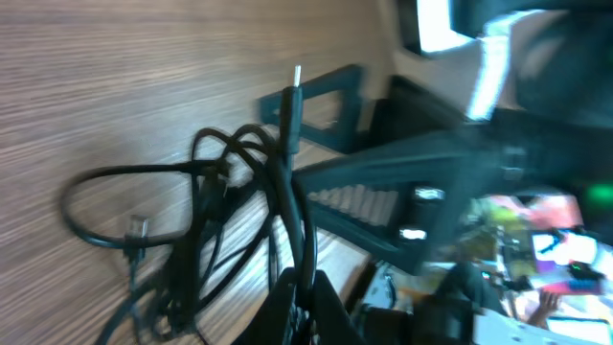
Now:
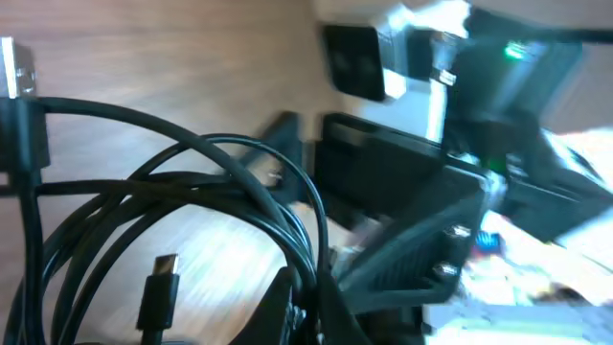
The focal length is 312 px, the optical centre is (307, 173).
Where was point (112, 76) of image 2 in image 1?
[170, 56]
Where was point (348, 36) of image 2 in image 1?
moved
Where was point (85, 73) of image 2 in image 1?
[147, 52]
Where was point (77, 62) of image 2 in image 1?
[140, 42]
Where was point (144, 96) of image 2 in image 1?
[196, 76]
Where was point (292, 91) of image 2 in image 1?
hidden
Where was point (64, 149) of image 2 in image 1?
[122, 114]
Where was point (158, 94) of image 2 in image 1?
[210, 76]
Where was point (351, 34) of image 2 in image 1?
moved
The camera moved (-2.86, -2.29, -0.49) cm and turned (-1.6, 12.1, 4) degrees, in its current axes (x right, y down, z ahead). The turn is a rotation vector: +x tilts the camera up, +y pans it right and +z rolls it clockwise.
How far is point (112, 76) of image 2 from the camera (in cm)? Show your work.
Match in image 1: (170, 56)
Lens distortion: small
Without the rotation = (170, 56) rotated by (1.6, -12.1, -4) degrees = (70, 43)
Disparity in x = 70 - 112 = -42 px
Pixels from centre = 70 - 307 = -237 px
Depth = (focal length · move right - pixels from centre · move ahead) / disparity = (312 · (-2.86) - (-237) · (-0.49)) / (-42) = (-892.32 - 116.13) / (-42) = -1008.45 / (-42) = 24.0 cm
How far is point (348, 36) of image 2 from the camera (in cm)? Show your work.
Match in image 1: it moved, so can't triangulate
Depth by eye ≈ 15.1 cm
